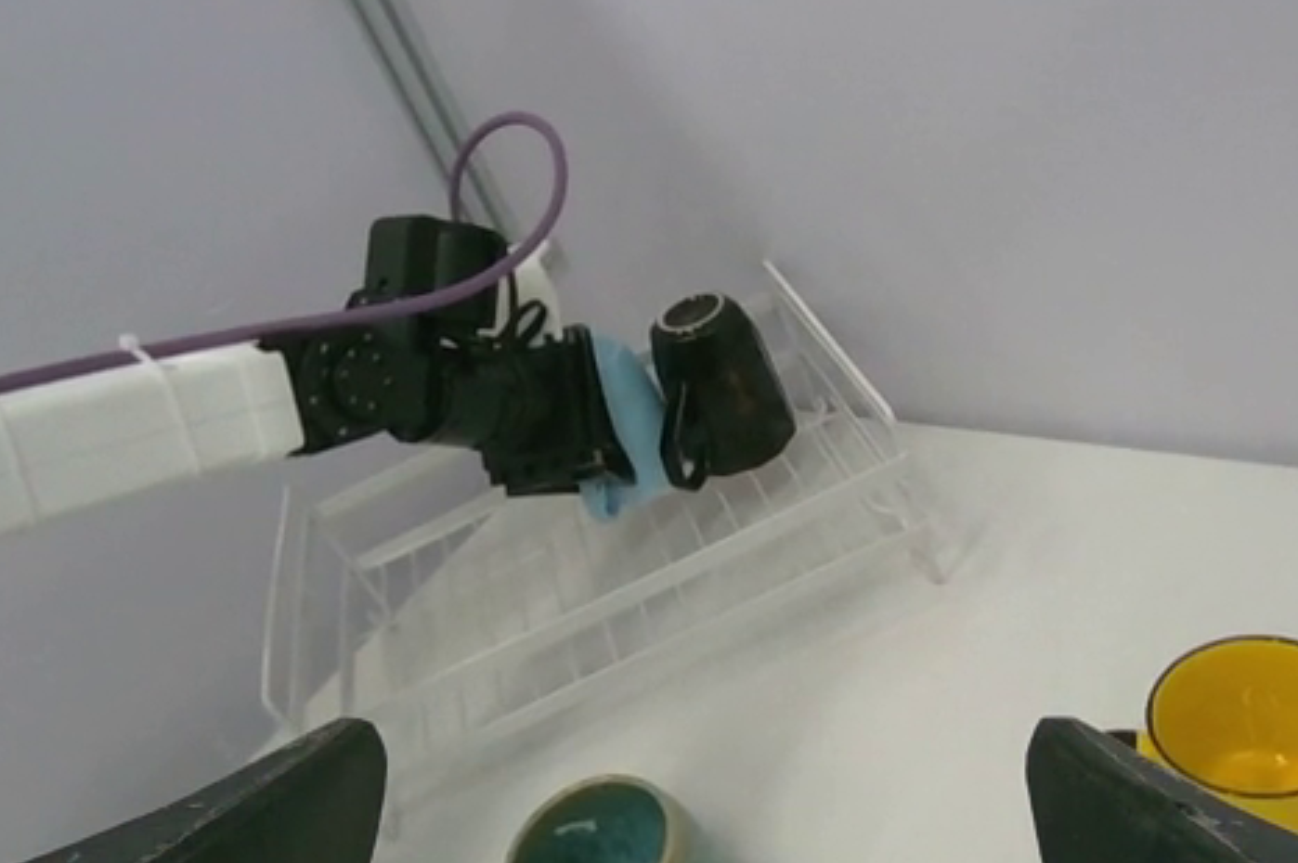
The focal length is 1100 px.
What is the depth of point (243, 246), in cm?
80.1
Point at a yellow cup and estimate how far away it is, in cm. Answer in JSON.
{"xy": [1260, 716], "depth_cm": 50.8}
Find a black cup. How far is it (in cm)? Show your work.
Location: (733, 418)
Edge pixels: (682, 300), (739, 472)
Span in pixels = √((739 − 682)² + (472 − 300)²) = 181 px
Actual span ≈ 12.4 cm
Depth = focal length × actual span ÷ span in pixels = 1100 × 12.4 ÷ 181 = 75.4 cm
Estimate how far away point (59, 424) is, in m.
0.44
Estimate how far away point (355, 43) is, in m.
0.84
